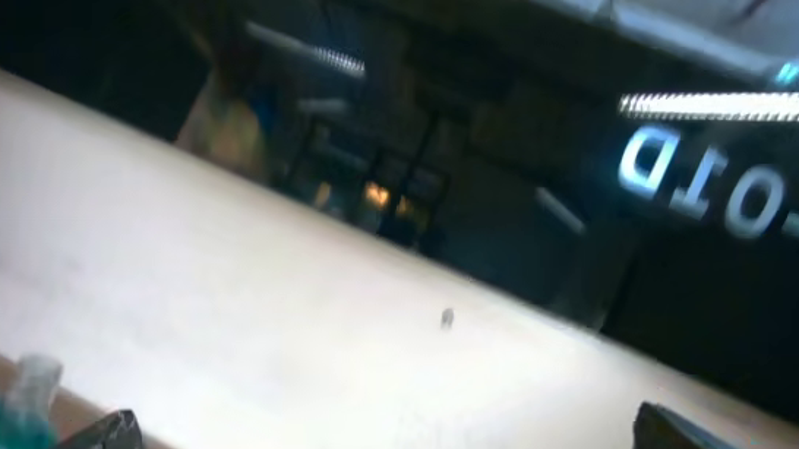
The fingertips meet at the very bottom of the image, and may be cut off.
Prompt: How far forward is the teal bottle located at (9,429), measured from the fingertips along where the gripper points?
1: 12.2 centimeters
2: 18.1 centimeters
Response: 2

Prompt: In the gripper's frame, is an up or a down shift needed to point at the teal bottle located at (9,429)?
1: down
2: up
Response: 1

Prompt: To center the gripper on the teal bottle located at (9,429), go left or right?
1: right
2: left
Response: 2

